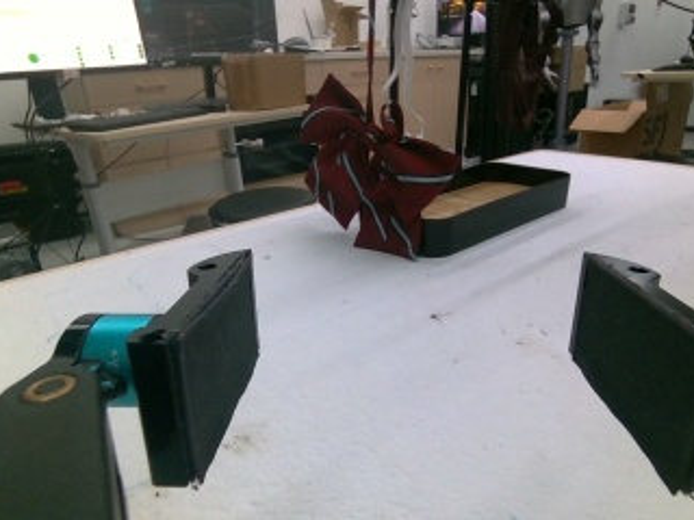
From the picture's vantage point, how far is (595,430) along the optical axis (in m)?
0.18

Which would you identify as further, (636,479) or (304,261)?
(304,261)

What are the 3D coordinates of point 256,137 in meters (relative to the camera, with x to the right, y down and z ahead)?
(-0.479, -0.655, 2.544)

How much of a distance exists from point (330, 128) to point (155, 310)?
0.18 meters

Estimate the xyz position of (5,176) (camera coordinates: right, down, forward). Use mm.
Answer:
(-1548, -379, 2197)

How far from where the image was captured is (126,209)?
1783mm

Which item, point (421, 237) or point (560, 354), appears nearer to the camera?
point (560, 354)

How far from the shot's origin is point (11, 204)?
7.385 feet

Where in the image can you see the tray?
[499,204]

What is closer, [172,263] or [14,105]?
[172,263]

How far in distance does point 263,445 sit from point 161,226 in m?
2.22

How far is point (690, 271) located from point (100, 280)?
41.1cm

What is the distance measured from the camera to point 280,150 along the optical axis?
2.85 metres

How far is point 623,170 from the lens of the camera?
1.862 feet

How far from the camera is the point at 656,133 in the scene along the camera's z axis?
82.86 inches

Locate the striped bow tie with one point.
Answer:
[376,180]

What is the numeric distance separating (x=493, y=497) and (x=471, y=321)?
0.12 m

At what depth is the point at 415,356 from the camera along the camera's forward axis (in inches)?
9.26

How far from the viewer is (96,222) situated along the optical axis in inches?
66.45
